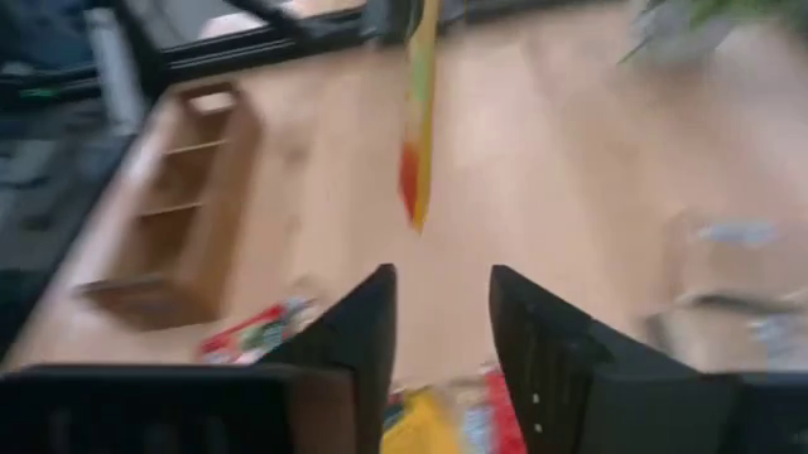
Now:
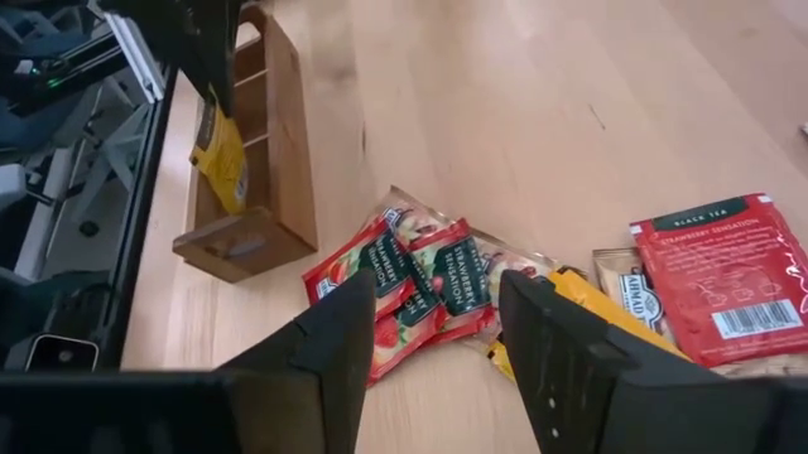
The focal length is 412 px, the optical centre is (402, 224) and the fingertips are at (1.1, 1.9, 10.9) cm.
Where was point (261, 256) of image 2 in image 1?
[167, 315]
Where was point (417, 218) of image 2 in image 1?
[316, 310]
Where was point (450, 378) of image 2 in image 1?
out of view
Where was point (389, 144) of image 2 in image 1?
[315, 234]
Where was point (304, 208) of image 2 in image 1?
[220, 277]
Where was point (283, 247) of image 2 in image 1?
[188, 312]
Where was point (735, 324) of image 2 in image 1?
out of view
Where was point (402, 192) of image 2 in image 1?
[312, 282]
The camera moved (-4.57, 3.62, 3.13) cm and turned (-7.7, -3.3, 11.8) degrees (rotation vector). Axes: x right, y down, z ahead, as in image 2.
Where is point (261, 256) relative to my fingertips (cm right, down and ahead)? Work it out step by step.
In image 1: (167, 315)
Lens distortion: small
Without the rotation = (167, 315) rotated by (7.7, 3.3, -11.8) degrees = (220, 298)
Shift in y = 298 - 256 = 42 px
Pixels from centre = 298 - 224 = 74 px
Depth = (focal length * move down - pixels from centre * move ahead) / shift = (412 * 3.62 - 74 * 3.13) / 42 = (1491.44 - 231.62) / 42 = 1259.82 / 42 = 30.0 cm
Right of the camera = (x - centre x) * depth / focal length = (261 - 402) * 30.0 / 412 = -10.3 cm
Down from the camera = (y - centre y) * depth / focal length = (256 - 224) * 30.0 / 412 = 2.3 cm
From the fingertips = (right, down, depth) - fingertips = (-10.3, 2.3, 30.0) - (1.1, 1.9, 10.9) = (-11.4, 0.4, 19.1) cm
If I closed now, would that point be between the fingertips? no
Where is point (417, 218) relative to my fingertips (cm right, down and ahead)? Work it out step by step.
In image 1: (316, 310)
Lens distortion: small
Without the rotation = (316, 310) rotated by (7.7, 3.3, -11.8) degrees = (355, 266)
Shift in x = 355 - 417 = -62 px
Pixels from centre = 355 - 402 = -47 px
Depth = (focal length * move right - pixels from centre * move ahead) / shift = (412 * (-4.57) - (-47) * 3.13) / (-62) = (-1882.84 - (-147.11)) / (-62) = -1735.73 / (-62) = 28.0 cm
Right of the camera = (x - centre x) * depth / focal length = (417 - 402) * 28.0 / 412 = 1.0 cm
Down from the camera = (y - centre y) * depth / focal length = (218 - 224) * 28.0 / 412 = -0.4 cm
From the fingertips = (right, down, depth) - fingertips = (1.0, -0.4, 28.0) - (1.1, 1.9, 10.9) = (-0.1, -2.3, 17.1) cm
If I closed now, would that point be between the fingertips? no
